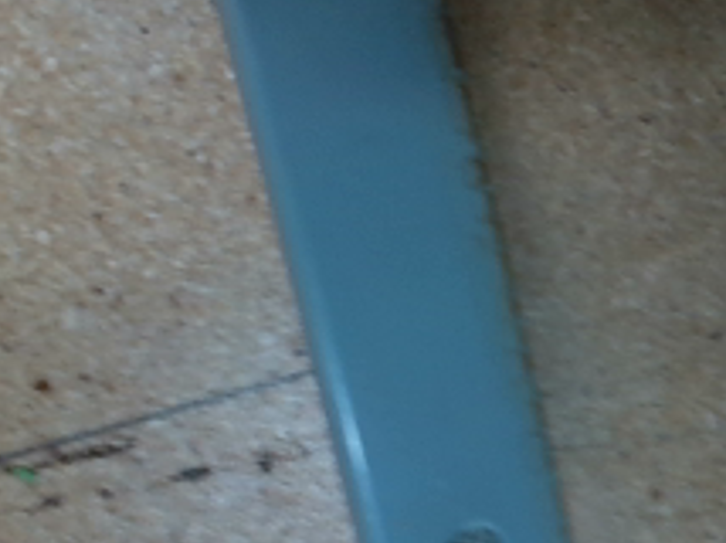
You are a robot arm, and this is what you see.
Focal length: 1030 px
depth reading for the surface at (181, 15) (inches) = 7.0
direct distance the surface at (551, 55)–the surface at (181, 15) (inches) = 2.5
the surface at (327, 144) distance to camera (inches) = 4.5
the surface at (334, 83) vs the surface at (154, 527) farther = surface at (154, 527)
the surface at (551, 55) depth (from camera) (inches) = 7.0
